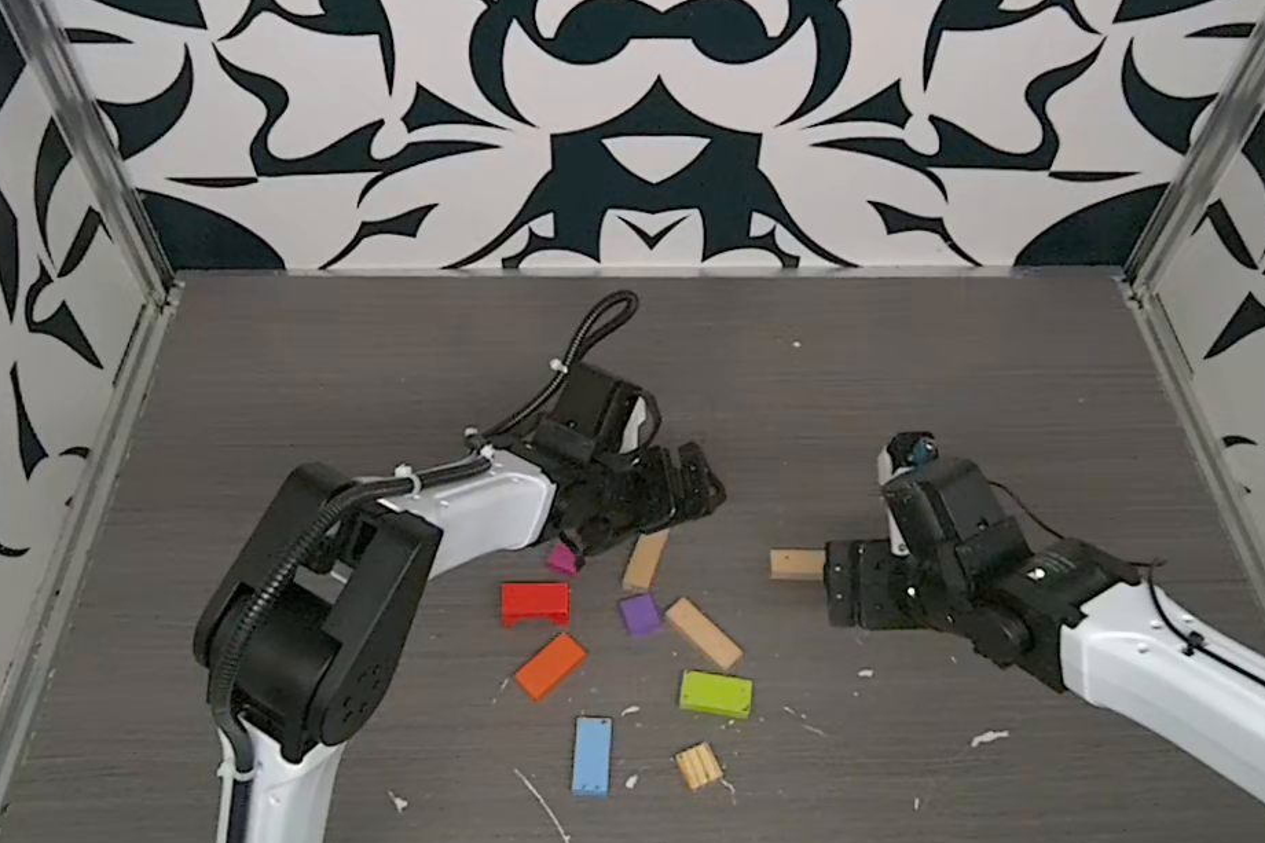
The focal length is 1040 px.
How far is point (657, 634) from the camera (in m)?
0.946
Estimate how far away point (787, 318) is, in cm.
125.9
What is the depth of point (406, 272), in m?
1.274
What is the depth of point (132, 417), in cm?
114.6
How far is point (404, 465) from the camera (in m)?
0.602
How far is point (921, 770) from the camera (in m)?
0.864
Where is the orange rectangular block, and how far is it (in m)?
(561, 655), 0.922 m
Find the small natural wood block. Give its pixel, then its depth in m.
(700, 765), 0.860 m
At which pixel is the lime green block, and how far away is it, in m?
(706, 692), 0.900 m
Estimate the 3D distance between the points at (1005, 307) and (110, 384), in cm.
106.0
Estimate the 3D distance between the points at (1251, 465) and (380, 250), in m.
0.996
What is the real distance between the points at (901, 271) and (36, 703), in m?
1.026
